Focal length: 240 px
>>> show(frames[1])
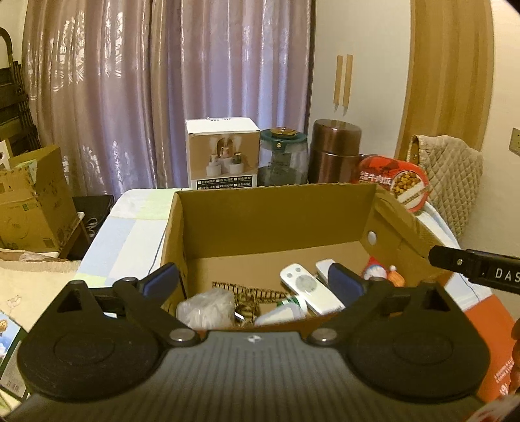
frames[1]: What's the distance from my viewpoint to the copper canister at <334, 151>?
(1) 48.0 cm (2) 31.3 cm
1
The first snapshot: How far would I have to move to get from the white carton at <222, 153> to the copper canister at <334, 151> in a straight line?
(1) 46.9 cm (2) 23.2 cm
2
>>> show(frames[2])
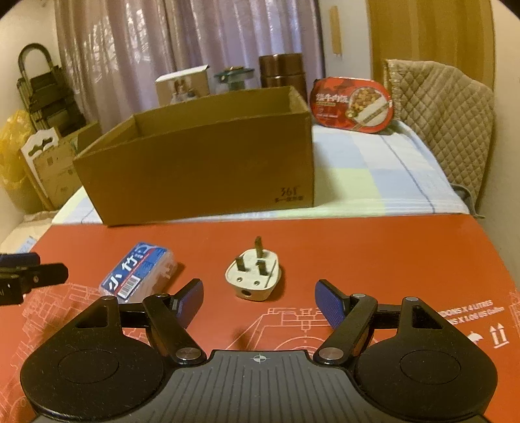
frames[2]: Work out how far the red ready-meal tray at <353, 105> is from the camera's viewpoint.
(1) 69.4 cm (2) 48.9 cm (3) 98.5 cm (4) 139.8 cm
2
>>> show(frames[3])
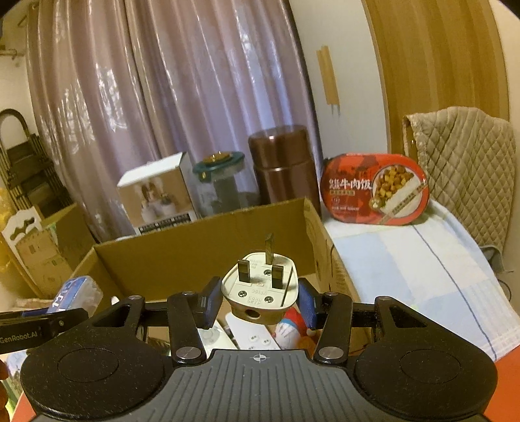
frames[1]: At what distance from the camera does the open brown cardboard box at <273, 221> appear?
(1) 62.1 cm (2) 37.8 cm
2
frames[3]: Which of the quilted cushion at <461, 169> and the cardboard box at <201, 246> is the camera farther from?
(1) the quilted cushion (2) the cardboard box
1
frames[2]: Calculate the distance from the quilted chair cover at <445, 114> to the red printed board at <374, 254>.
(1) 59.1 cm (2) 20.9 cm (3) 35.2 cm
1
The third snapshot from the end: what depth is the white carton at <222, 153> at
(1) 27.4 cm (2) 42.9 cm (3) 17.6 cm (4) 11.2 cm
2
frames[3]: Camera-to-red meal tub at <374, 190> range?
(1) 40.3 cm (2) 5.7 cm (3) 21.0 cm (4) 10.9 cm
1
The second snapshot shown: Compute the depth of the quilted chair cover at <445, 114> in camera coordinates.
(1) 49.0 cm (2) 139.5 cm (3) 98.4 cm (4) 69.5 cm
1
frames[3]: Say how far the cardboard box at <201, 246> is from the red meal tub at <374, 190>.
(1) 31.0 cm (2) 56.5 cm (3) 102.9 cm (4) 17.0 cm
1
